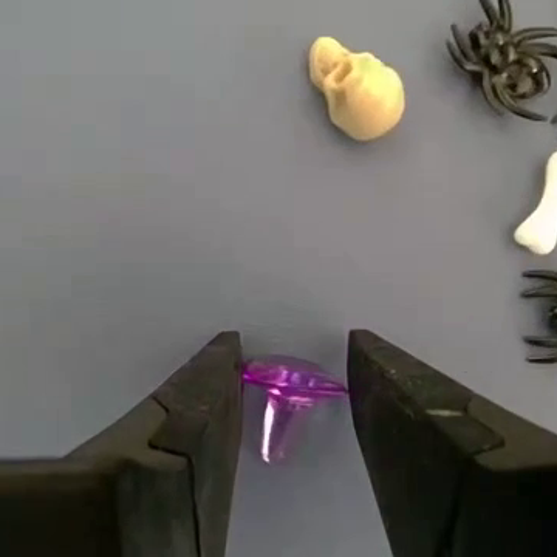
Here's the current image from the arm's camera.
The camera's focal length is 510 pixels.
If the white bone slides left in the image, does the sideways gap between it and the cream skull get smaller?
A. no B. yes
B. yes

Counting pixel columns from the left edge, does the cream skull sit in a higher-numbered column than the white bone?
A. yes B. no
B. no

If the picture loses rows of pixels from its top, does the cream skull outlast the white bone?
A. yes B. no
B. no

